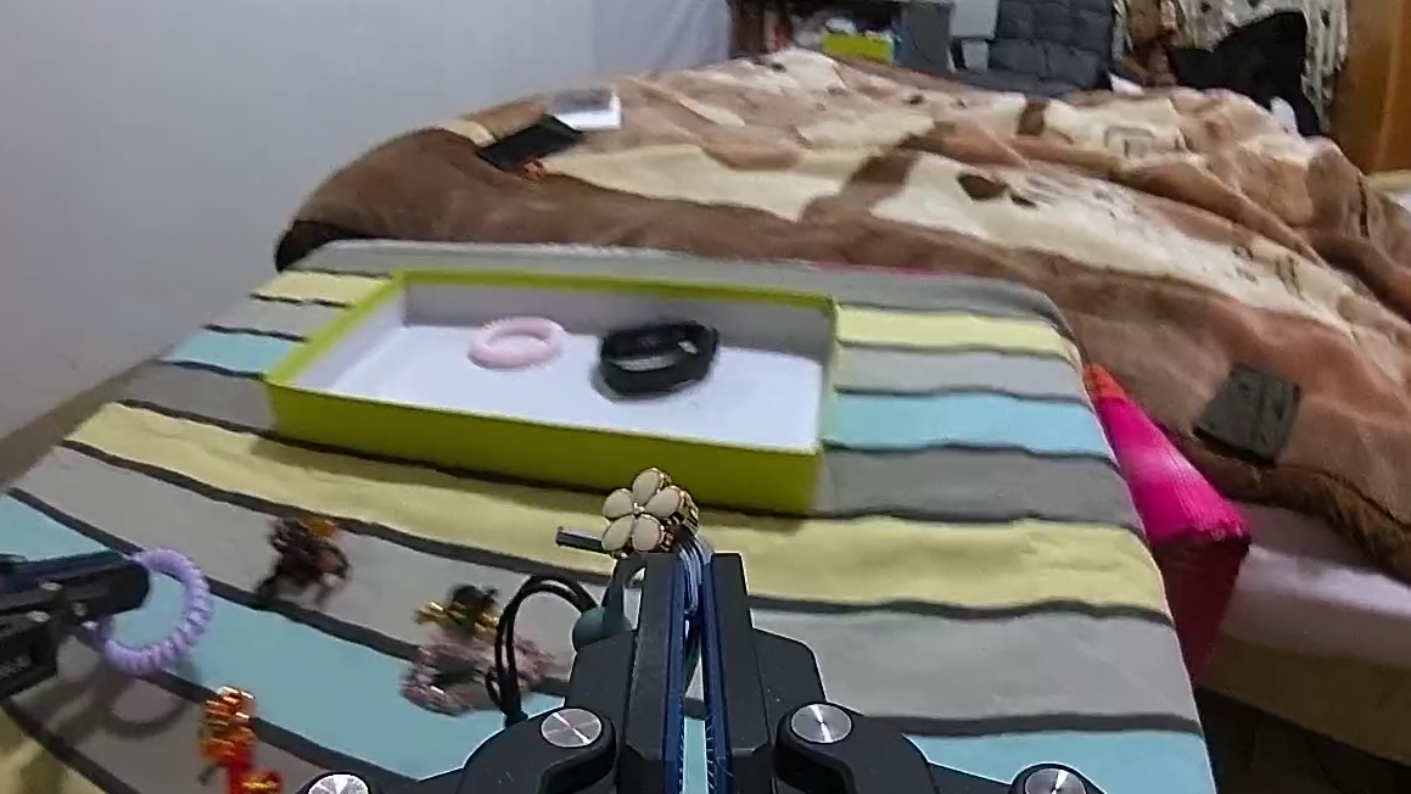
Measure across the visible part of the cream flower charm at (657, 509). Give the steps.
Real span ≈ 1.7 cm
Endpoints: (603, 517), (696, 505)
Span in the image = √((696 - 603)² + (517 - 505)²) = 94 px
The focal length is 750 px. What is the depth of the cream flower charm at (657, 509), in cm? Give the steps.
Distance from the camera = focal length × real span / span in the image = 750 × 1.7 / 94 = 13.6 cm
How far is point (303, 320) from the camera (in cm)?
48.2
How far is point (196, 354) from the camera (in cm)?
44.2
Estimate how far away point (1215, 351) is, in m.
0.569
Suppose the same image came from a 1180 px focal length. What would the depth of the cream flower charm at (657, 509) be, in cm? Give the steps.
Distance from the camera = focal length × real span / span in the image = 1180 × 1.7 / 94 = 21.3 cm
